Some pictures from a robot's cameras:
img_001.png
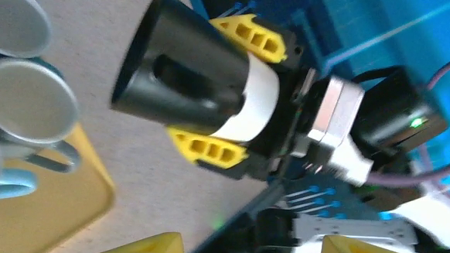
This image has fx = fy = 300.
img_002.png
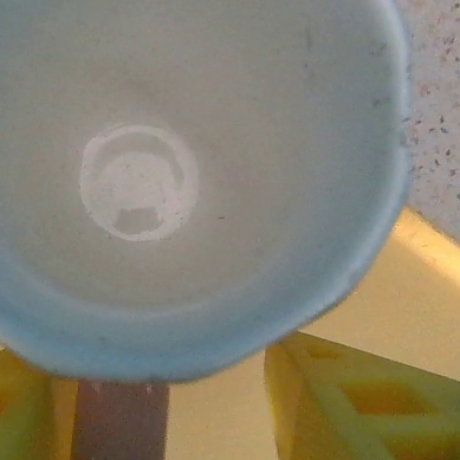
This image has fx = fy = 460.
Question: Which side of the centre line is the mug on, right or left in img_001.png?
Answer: left

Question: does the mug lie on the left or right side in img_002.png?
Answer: left

